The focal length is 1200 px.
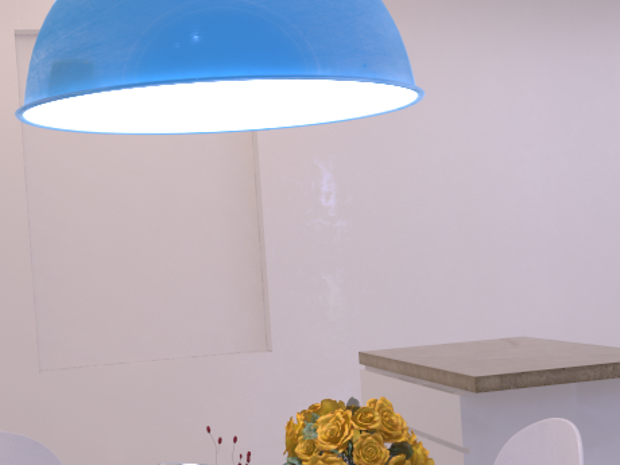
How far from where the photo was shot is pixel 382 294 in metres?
6.74

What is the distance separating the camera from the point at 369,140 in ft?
22.2

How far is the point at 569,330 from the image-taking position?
23.0ft

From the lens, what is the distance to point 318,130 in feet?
22.0

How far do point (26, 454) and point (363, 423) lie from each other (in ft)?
4.52

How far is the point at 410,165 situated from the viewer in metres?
6.81

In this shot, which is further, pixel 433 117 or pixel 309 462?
pixel 433 117

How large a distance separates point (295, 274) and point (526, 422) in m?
3.33

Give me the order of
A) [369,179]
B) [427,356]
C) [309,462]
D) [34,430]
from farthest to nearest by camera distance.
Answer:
1. [369,179]
2. [34,430]
3. [427,356]
4. [309,462]

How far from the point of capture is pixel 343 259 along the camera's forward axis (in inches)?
264

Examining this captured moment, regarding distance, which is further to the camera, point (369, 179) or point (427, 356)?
point (369, 179)

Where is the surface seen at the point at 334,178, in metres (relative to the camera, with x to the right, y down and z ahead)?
(0.14, -0.30, 6.70)

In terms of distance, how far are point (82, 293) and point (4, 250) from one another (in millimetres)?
477

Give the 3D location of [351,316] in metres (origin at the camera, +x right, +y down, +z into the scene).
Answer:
(0.23, 0.47, 6.69)

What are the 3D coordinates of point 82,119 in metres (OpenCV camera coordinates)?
(-0.34, -0.17, 1.86)

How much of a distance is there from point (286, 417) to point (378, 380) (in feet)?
8.32

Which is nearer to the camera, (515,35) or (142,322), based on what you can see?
(142,322)

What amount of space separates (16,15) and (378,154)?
81.0 inches

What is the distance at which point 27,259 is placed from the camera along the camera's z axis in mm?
6305

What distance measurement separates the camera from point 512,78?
6.98m

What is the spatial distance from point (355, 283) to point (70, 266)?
5.08ft

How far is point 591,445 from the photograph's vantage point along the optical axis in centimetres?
343

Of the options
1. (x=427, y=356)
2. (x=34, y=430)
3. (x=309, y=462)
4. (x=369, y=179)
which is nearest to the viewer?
(x=309, y=462)
